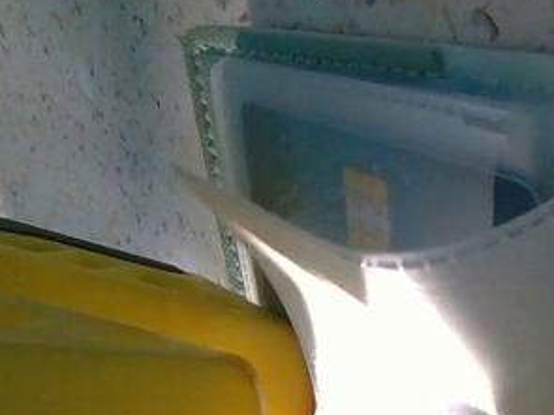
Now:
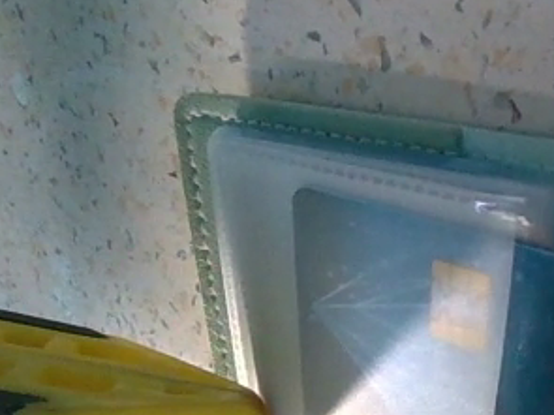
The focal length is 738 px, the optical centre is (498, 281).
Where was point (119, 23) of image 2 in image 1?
[151, 2]
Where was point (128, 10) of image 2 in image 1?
out of view
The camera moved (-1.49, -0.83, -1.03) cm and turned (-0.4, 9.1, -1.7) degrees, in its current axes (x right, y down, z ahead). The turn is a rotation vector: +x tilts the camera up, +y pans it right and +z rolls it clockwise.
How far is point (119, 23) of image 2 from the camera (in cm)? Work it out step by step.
Match in image 1: (151, 2)
Lens distortion: small
With the camera's turn undone = (151, 2) rotated by (0.4, -9.1, 1.7) degrees = (3, -44)
Parallax in x = 3 - 119 = -116 px
Pixels from centre = 3 - 498 = -495 px
Depth = (focal length · move right - pixels from centre · move ahead) / parallax = (738 · (-1.49) - (-495) · (-1.03)) / (-116) = (-1099.62 - 509.85) / (-116) = -1609.47 / (-116) = 13.9 cm
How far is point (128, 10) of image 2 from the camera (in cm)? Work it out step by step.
Match in image 1: out of view, so can't triangulate
Depth ≈ 13.7 cm
